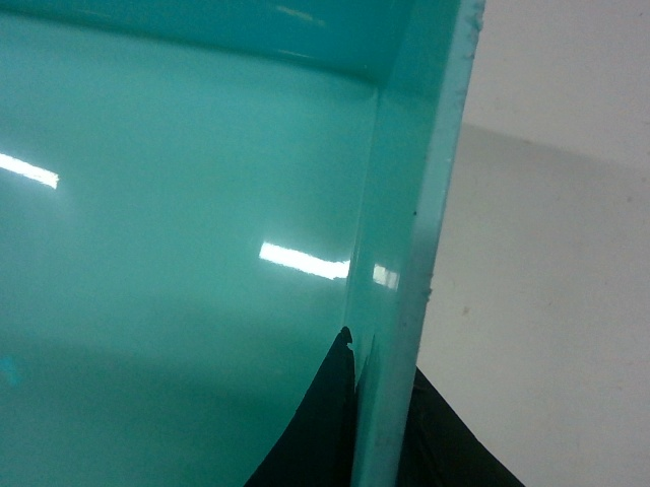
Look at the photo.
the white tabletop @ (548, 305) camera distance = 0.16 m.
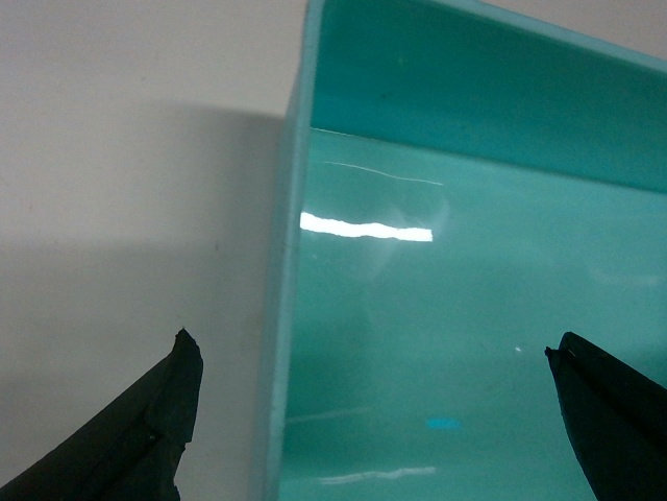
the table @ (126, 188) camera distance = 0.17 m.
